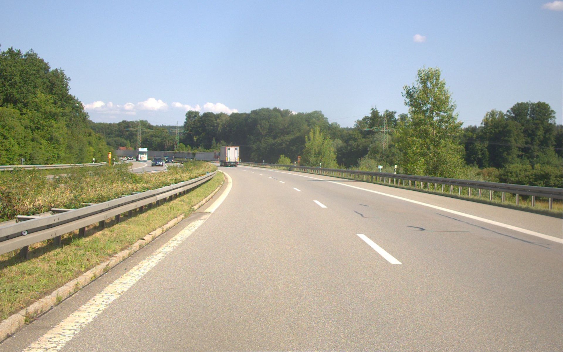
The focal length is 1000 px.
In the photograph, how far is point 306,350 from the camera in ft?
26.2

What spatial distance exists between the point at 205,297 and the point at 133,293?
2.84 feet

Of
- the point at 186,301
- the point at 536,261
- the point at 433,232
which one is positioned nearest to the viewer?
the point at 186,301

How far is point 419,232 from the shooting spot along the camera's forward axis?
20943mm

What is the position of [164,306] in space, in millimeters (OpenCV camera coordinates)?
(-1171, 1360, 10260)

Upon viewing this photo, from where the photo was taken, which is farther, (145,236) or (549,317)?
(145,236)

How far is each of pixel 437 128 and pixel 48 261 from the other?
200 feet

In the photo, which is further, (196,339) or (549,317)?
(549,317)

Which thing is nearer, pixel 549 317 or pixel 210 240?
pixel 549 317

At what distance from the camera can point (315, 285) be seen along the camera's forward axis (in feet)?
39.6

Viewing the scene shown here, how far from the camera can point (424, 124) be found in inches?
2772

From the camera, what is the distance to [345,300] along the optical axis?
1079 cm

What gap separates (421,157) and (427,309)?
67.4m

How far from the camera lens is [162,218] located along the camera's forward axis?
853 inches

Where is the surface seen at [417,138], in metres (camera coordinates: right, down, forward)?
(11.00, -2.69, 79.88)

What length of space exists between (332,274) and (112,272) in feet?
9.45

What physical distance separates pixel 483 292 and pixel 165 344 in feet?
15.3

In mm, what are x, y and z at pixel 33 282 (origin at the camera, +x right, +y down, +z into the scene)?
(-2615, 1167, 10694)

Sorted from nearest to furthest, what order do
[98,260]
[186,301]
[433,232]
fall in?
[186,301] → [98,260] → [433,232]

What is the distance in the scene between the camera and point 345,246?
1749cm

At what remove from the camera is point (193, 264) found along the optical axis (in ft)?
47.3

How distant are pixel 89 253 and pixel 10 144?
58.3 metres

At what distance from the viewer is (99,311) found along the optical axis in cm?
993
